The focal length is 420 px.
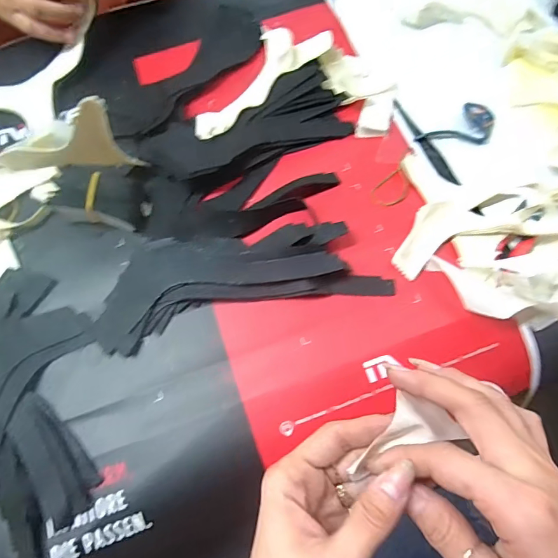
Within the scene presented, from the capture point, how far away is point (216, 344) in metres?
0.344

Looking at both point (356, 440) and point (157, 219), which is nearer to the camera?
point (356, 440)

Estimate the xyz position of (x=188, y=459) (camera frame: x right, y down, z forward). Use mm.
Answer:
(-67, 134, 314)

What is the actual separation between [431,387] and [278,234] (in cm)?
18.0

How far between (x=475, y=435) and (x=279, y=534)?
110 millimetres

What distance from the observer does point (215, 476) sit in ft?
1.027

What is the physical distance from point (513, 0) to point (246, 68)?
0.973ft

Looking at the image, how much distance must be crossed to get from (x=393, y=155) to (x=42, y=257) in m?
0.332

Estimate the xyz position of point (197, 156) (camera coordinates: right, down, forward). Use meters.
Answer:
(-0.071, -0.107, 0.368)

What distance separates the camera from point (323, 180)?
15.50 inches

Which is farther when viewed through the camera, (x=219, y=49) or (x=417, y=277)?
(x=219, y=49)

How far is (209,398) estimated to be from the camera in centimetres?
32.6

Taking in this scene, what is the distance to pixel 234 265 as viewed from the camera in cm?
34.8

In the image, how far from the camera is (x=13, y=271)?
368 millimetres

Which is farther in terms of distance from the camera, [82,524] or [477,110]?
[477,110]

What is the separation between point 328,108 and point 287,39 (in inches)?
3.13

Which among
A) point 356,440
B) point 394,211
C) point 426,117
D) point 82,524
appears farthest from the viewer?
point 426,117

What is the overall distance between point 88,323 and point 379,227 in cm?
26.2

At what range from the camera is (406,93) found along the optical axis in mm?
423

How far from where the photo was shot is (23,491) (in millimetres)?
304

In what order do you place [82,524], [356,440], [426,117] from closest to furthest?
[356,440] → [82,524] → [426,117]

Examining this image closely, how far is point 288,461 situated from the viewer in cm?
23.0

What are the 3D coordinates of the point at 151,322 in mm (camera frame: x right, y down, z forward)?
(-105, 36, 348)
